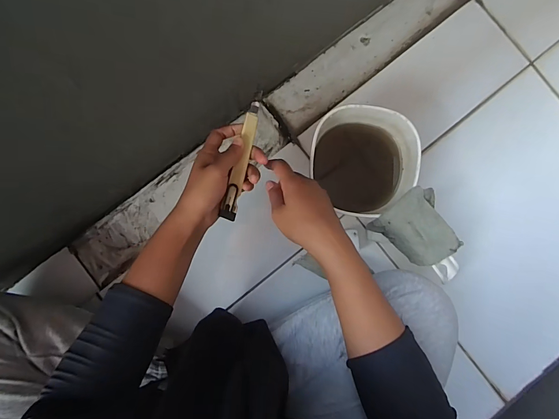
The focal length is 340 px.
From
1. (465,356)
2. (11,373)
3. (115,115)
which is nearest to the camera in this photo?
(115,115)

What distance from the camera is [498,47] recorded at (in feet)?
1.884

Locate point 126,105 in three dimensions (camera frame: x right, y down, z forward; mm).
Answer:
(-161, -109, 350)

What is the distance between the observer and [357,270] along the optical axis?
1.135ft

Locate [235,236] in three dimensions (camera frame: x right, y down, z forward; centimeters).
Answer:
(-8.2, 5.1, 61.8)

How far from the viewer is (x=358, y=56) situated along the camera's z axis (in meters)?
0.578

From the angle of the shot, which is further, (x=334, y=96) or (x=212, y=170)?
(x=334, y=96)

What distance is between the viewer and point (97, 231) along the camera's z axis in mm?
549

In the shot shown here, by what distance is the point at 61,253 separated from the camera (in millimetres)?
540

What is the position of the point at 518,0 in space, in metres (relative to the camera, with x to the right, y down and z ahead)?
(0.407, -0.356, 0.575)

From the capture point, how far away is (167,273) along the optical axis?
0.364 m

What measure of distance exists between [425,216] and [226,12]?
368mm

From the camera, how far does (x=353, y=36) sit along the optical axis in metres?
0.579

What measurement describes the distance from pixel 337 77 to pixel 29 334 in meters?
0.580

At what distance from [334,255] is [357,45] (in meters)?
0.412

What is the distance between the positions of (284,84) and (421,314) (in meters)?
0.413

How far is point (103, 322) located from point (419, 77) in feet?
1.905

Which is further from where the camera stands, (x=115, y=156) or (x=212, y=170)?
(x=115, y=156)

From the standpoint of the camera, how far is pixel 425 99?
56.8cm

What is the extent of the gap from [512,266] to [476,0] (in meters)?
0.465

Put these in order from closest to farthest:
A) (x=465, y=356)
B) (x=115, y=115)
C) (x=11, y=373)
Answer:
(x=115, y=115) → (x=11, y=373) → (x=465, y=356)

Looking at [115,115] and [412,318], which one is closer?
[115,115]

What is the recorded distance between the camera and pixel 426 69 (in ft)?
1.864
